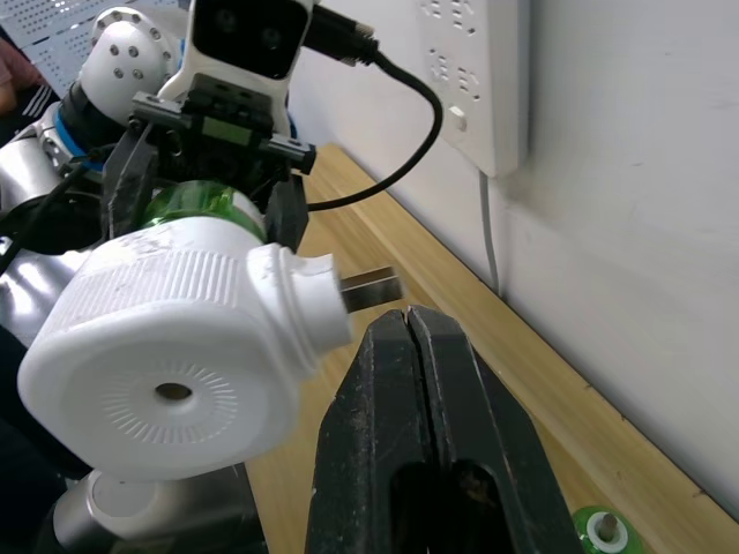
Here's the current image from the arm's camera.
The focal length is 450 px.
[request] From where this photo was taken, how far away is the point at (x=321, y=289) (mm)? Leave out the unit.
[reply] 113
[request] the depth at the point at (x=27, y=170) (mm)? Leave out the unit.
[reply] 277
[request] Determine whether the point at (x=131, y=409) or the point at (x=486, y=278) is closer to the camera.
[reply] point at (x=131, y=409)
[request] Can you estimate how far the point at (x=194, y=321) is from the point at (x=27, y=170) (mm)? Leave out the unit.
[reply] 272
